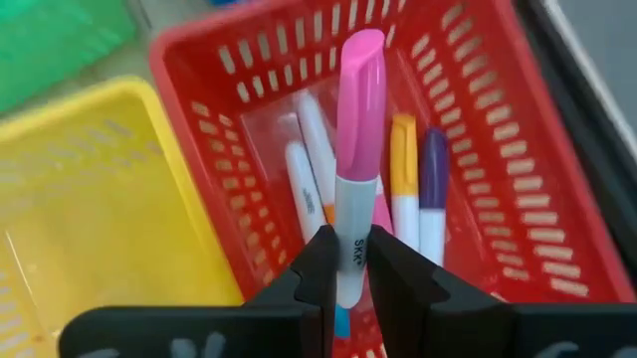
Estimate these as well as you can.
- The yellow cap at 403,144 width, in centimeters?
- 1.2 centimeters
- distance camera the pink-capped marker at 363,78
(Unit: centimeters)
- 7.5 centimeters
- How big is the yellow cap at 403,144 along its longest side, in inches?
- 1.4 inches
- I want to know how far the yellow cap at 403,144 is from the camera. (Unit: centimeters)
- 14.5 centimeters
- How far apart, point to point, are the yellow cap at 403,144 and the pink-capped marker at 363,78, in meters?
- 0.076 meters
